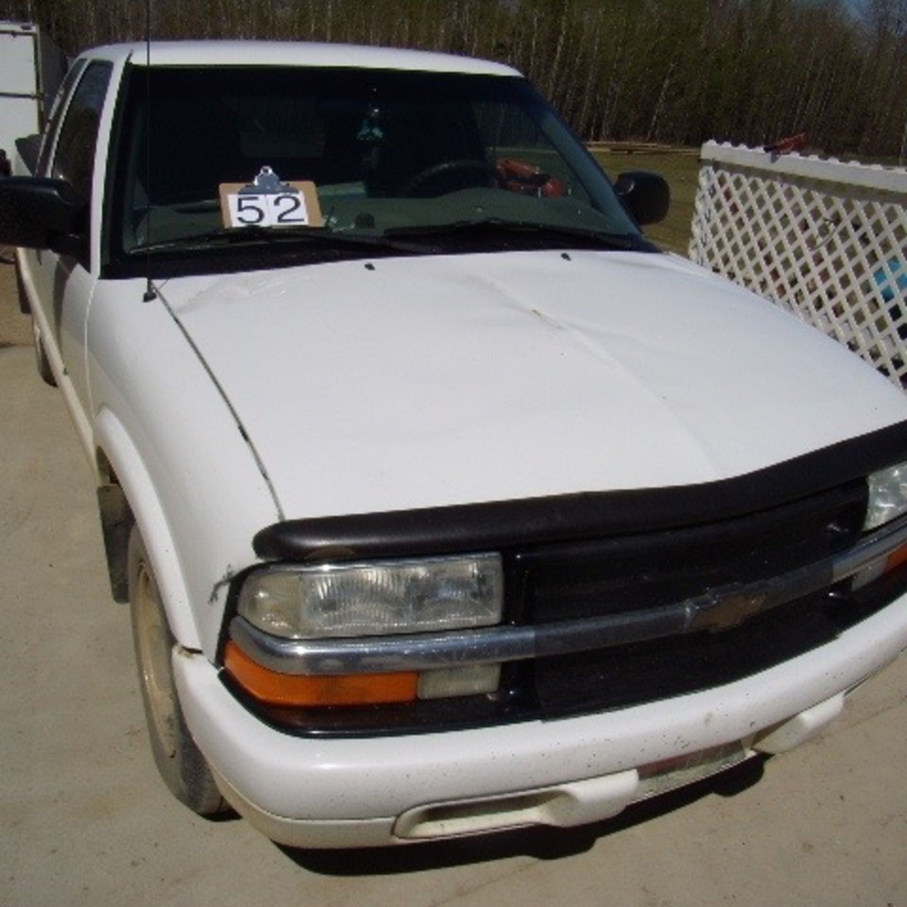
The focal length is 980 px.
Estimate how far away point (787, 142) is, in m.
7.41
